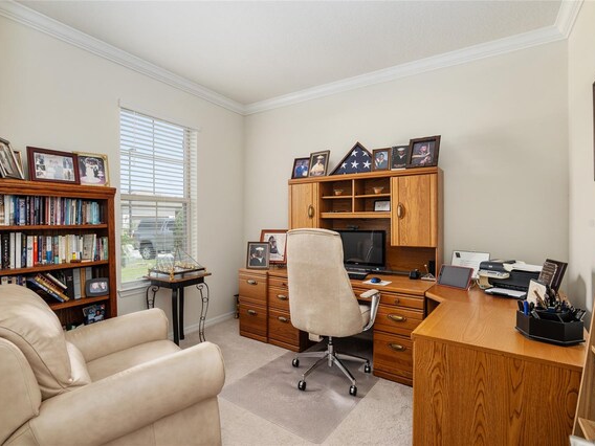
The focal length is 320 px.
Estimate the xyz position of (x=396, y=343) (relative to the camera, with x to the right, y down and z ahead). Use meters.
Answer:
(0.79, 0.97, 2.54)

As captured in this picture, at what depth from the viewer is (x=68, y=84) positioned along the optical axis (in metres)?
2.59

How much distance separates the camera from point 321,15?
2379mm

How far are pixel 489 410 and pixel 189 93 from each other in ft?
12.5

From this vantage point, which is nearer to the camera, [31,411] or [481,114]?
[31,411]

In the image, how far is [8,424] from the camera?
40.7 inches

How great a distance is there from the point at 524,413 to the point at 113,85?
3688mm

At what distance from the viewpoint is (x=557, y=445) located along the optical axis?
4.10ft

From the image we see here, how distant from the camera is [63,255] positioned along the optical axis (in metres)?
2.34

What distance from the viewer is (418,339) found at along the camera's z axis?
152 cm

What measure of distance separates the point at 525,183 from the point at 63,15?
393 cm

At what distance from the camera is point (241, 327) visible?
3497 millimetres

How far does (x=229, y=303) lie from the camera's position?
13.5 feet

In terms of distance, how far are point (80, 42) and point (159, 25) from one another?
0.75 m

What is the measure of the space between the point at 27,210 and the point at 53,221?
17 centimetres

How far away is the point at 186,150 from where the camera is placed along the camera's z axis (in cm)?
367

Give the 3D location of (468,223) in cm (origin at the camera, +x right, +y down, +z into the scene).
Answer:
(157, 1, 295)

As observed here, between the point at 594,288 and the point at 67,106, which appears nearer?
the point at 594,288

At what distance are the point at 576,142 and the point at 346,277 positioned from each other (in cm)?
192

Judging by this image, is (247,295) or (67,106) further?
(247,295)

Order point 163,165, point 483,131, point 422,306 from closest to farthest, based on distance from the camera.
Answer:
1. point 422,306
2. point 483,131
3. point 163,165

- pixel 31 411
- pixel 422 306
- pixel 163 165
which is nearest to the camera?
pixel 31 411

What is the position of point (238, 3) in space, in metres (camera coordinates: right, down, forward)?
(-0.42, -1.55, 2.23)
